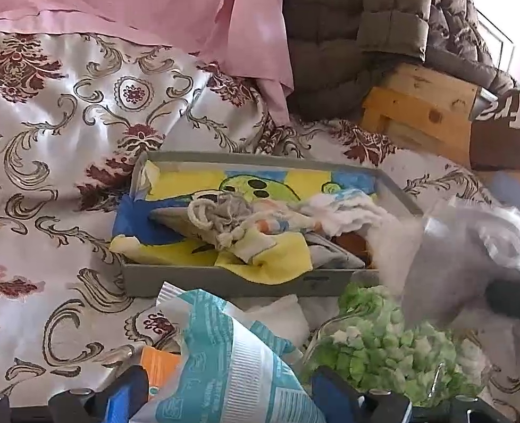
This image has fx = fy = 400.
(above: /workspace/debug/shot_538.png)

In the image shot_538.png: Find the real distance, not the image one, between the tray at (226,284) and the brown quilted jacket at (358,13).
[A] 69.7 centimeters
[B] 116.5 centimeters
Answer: [A]
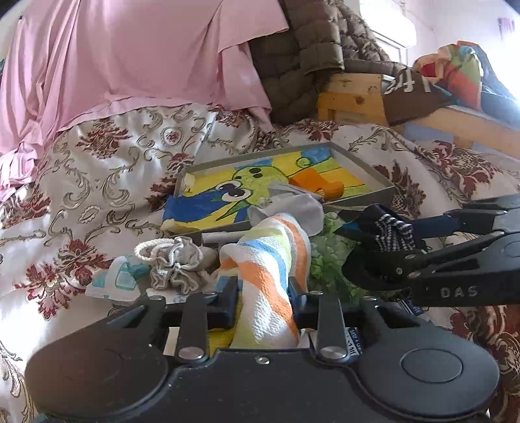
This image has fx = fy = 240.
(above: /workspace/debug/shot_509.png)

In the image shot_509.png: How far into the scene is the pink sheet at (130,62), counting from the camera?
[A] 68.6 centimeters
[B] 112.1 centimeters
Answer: [A]
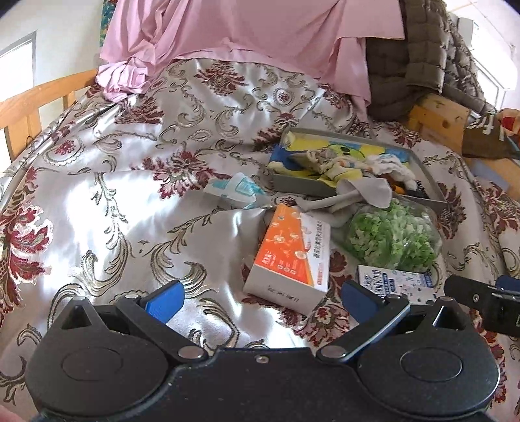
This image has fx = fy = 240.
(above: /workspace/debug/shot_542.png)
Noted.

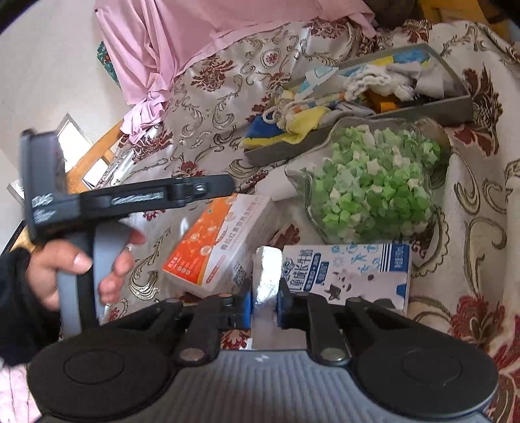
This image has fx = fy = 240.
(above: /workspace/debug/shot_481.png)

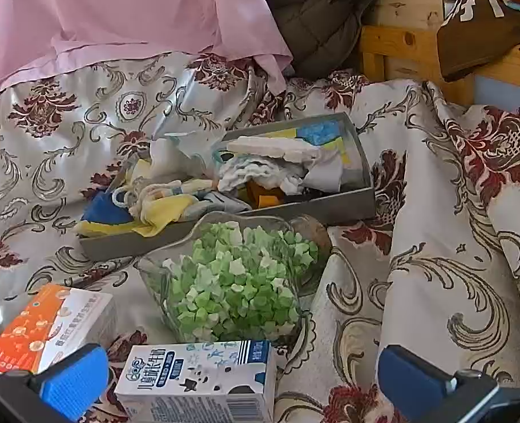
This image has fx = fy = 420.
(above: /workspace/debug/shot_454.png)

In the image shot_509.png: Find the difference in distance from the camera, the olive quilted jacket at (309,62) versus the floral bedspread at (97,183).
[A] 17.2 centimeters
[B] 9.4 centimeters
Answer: [A]
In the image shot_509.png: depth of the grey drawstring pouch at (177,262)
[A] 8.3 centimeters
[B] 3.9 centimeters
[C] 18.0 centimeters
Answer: [C]
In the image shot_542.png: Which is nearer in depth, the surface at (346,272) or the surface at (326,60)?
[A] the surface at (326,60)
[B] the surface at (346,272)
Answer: [B]
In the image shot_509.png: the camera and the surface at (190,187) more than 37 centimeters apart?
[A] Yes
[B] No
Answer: [A]
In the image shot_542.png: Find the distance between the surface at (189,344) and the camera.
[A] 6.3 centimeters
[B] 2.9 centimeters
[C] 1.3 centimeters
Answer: [A]
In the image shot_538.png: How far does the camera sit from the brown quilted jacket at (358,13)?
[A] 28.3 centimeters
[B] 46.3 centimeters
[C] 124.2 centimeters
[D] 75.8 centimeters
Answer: [D]
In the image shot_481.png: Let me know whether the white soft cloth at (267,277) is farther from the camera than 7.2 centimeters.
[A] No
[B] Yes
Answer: [B]
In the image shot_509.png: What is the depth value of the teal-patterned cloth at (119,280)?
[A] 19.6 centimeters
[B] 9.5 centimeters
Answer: [A]
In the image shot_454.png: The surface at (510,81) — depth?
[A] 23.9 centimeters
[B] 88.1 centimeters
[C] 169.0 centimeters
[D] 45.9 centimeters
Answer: [D]
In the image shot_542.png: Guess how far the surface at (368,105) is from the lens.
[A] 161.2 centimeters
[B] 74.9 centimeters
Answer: [B]
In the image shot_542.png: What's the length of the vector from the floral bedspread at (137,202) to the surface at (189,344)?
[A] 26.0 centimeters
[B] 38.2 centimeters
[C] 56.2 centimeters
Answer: [A]
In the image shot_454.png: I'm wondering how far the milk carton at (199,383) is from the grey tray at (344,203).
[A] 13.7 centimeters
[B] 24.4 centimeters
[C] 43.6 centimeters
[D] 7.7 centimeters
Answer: [B]
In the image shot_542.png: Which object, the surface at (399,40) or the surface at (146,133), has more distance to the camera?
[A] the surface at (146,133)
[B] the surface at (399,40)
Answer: [B]
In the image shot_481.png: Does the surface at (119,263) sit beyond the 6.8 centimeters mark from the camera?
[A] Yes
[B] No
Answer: [A]
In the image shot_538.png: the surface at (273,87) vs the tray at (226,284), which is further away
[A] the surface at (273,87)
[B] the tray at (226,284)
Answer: [A]
